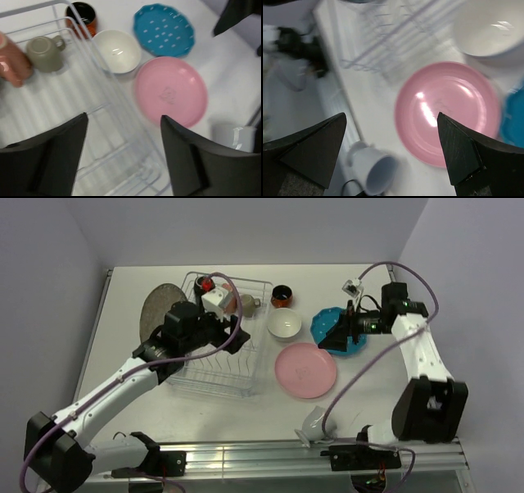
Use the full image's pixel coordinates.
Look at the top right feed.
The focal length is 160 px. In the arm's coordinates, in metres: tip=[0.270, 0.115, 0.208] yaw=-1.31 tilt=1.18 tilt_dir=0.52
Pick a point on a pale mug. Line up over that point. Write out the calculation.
Pale mug: at (375, 169)
Spot straight below the gripper: (449, 126)
Offset right in the image ~ -0.165 m
Offset up in the image ~ -0.094 m
Image right, in the arm's axes = (cos(yaw), sin(yaw)) = (cos(-1.31), sin(-1.31)) = (0.258, -0.966)
Image up, in the arm's axes = (-sin(yaw), cos(yaw)) = (0.966, 0.258)
Move = offset right * image right + offset up * image up = -0.165 * (0.258, -0.966) + (-0.094) * (0.966, 0.258) = (-0.133, 0.135) m
New position = tip + move = (0.270, 0.115) + (-0.133, 0.135) = (0.137, 0.250) m
Length of the move = sqrt((-0.133)**2 + 0.135**2) = 0.190 m
Already lined up (within 0.02 m)? 0.190 >= 0.02, so no
